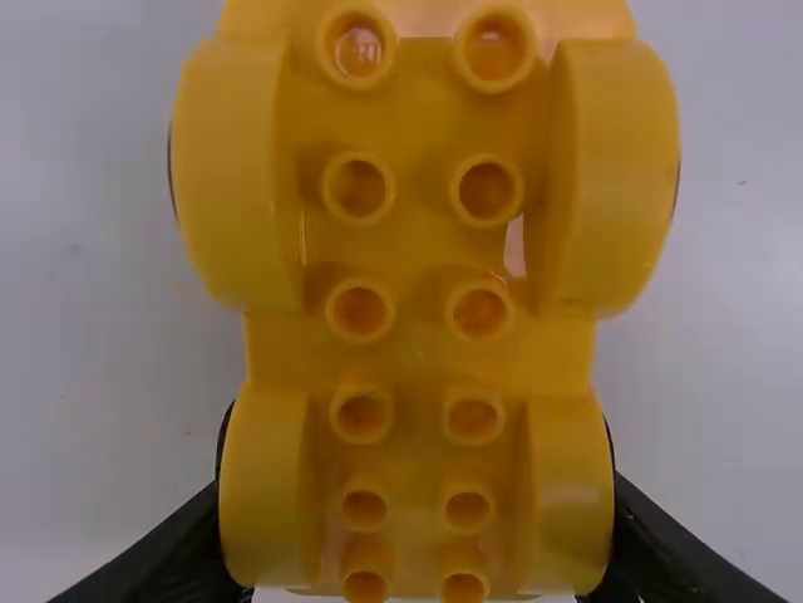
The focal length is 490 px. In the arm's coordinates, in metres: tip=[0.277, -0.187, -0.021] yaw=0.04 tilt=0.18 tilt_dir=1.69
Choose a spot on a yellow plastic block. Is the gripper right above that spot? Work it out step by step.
Yellow plastic block: pixel (417, 451)
Going straight down, the gripper lands at: (414, 484)
Error right in the picture ~ 0.001 m
Error up in the picture ~ 0.017 m
Picture right, in the arm's axes = (cos(yaw), sin(yaw)) = (cos(0.04), sin(0.04)) = (0.999, 0.040)
Picture up, in the arm's axes = (-sin(yaw), cos(yaw)) = (-0.040, 0.999)
Move = error right * picture right + error up * picture up = 0.001 * (0.999, 0.040) + 0.017 * (-0.040, 0.999) = (0.000, 0.017) m
Target = tip + move = (0.277, -0.187) + (0.000, 0.017) = (0.277, -0.170) m
Length of the move = sqrt(0.000**2 + 0.017**2) = 0.017 m
Lined up (within 0.02 m)? 0.017 < 0.02, so yes
